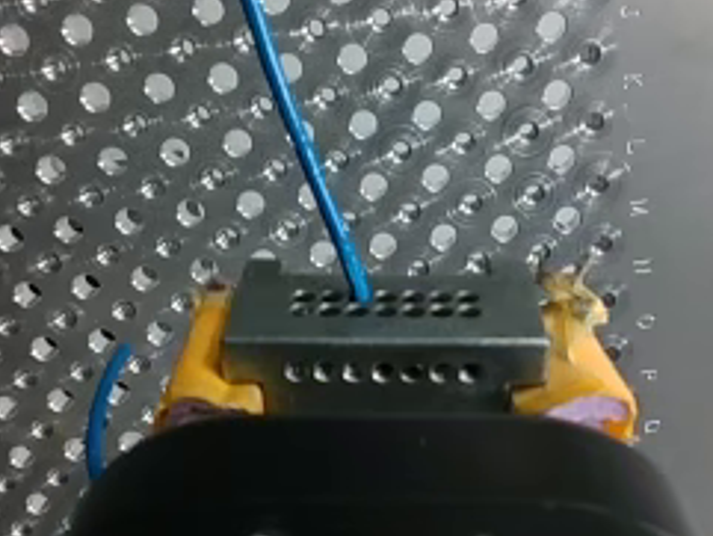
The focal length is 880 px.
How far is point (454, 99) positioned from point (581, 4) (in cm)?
4.6

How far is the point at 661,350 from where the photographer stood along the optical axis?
29.7 cm

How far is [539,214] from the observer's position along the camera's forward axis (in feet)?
0.93

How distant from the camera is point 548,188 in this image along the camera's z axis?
0.916ft

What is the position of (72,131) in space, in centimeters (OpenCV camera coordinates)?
(-8.9, -4.3, 28.2)

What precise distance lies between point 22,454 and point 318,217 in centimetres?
14.2

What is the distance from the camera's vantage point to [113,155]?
0.28m

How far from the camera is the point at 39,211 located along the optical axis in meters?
0.29

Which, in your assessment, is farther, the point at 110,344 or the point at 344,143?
the point at 110,344

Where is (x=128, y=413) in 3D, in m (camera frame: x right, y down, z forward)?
(-0.080, 0.051, 0.314)

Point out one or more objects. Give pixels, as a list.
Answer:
- blue cable (291,114)
- connector (386,330)

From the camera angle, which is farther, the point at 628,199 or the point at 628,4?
the point at 628,199

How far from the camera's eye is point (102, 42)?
270mm

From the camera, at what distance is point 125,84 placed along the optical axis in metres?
0.27

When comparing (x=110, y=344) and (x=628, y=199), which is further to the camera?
(x=110, y=344)

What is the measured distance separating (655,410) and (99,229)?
0.649 ft

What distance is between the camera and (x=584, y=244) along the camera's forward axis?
285mm

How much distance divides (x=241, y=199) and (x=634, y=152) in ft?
0.41
